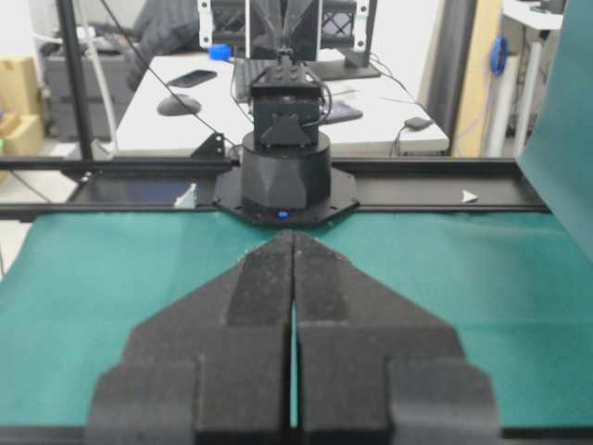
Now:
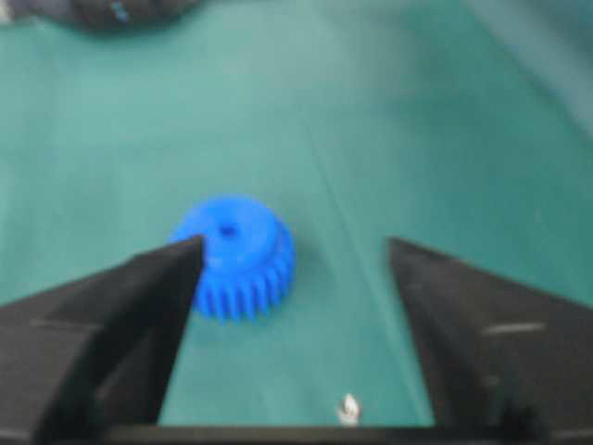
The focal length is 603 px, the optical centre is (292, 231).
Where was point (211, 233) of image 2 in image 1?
hidden
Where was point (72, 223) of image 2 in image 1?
hidden
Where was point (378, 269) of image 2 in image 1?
out of view
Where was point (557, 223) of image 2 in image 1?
out of view
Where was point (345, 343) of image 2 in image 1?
out of view
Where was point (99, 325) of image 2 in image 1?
on the gripper
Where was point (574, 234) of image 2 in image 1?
out of view
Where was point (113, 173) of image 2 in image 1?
hidden
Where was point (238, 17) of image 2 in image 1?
[374, 227]
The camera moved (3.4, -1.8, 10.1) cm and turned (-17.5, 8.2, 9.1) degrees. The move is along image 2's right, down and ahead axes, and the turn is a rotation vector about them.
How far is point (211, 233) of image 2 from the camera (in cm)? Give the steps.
Match in image 1: hidden, so can't triangulate
Depth ≈ 37.1 cm
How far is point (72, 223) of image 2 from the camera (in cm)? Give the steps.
Match in image 1: hidden, so can't triangulate
Depth ≈ 44.0 cm
